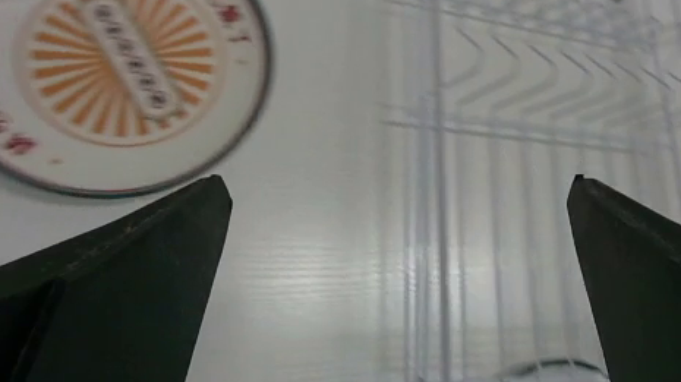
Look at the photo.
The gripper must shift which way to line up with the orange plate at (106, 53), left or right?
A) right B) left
B
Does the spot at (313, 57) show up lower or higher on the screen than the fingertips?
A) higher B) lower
A
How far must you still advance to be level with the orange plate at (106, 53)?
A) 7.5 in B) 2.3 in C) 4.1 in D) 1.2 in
A
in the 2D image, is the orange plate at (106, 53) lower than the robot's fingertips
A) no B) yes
A
